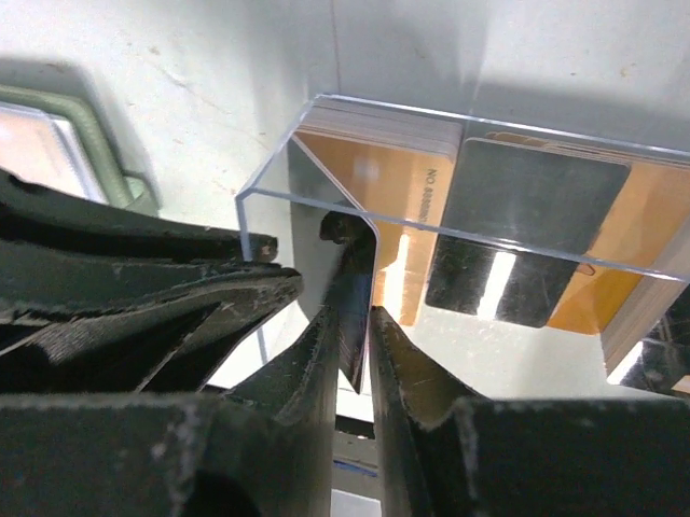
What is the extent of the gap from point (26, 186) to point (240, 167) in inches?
3.92

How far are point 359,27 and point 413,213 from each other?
2.47 inches

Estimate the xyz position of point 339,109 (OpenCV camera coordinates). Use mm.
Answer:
(-2, -52, 160)

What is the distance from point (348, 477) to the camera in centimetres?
41.1

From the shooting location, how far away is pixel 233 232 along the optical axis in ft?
0.49

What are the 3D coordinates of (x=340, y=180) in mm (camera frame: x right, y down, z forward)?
(-2, -26, 156)

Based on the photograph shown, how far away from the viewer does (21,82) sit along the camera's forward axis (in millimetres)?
199

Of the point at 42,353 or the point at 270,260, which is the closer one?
the point at 42,353

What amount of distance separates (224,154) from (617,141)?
0.15 metres

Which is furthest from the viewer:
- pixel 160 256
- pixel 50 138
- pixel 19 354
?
pixel 50 138

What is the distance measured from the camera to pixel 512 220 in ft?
0.55

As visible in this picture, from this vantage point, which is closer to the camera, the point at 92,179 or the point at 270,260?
the point at 270,260

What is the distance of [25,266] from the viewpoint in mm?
86

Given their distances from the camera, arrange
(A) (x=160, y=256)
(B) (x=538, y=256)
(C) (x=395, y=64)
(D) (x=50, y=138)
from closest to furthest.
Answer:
1. (A) (x=160, y=256)
2. (C) (x=395, y=64)
3. (B) (x=538, y=256)
4. (D) (x=50, y=138)

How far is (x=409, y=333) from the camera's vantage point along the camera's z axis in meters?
0.25

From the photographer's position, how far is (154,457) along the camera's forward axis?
0.03 m

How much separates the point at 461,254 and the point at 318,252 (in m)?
0.06

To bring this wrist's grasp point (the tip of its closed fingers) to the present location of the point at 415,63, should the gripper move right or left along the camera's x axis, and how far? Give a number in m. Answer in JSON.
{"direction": "right", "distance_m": 0.021}

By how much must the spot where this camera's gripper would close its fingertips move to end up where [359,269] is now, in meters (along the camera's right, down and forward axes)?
(0.003, -0.014, 0.011)

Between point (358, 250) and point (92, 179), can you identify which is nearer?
point (358, 250)

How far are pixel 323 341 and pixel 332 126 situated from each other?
0.249 feet

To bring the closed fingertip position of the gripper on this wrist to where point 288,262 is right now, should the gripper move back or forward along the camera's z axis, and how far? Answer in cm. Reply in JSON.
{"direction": "forward", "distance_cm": 2.0}

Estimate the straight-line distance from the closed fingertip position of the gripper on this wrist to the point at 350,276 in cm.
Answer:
1.8

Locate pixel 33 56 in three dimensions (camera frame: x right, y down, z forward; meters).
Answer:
(-0.126, -0.082, 0.188)

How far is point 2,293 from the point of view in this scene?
3.01 inches

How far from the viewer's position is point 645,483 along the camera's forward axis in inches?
1.18
